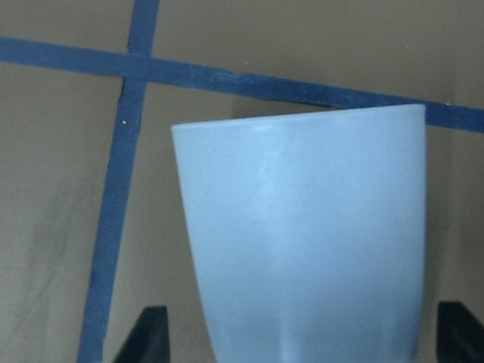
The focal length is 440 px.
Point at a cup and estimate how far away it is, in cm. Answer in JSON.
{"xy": [304, 205], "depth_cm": 11.7}
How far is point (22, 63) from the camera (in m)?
0.18
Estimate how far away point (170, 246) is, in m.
0.18
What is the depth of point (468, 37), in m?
0.19
